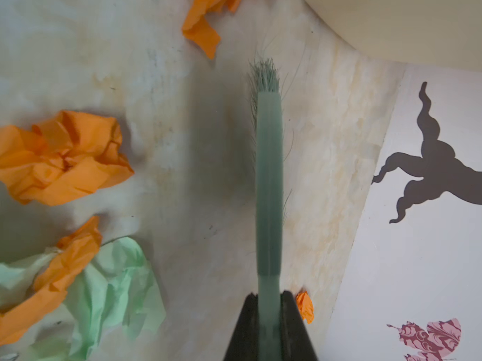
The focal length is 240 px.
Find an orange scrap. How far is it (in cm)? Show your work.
Position in the image: (55, 161)
Opposite edges: (48, 120), (70, 200)
Apparent size = sqrt((70 - 48)**2 + (200 - 120)**2) = 83 px
Real size ~ 3.3 cm
Depth = focal length * real size / apparent size = 240 * 3.3 / 83 = 9.5 cm
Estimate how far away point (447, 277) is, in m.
0.44
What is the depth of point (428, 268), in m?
0.46
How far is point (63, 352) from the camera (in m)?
0.13
